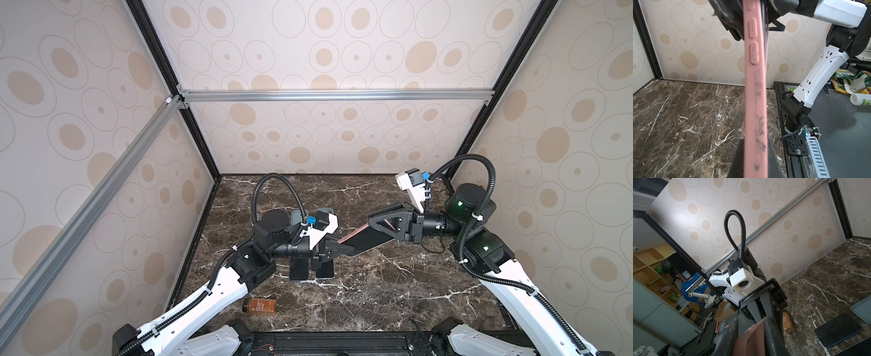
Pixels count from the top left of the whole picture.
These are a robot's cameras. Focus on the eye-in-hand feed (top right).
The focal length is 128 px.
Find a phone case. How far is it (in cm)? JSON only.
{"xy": [754, 96], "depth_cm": 6.2}
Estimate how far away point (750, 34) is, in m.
0.070
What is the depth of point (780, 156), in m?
0.429
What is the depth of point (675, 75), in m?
0.811
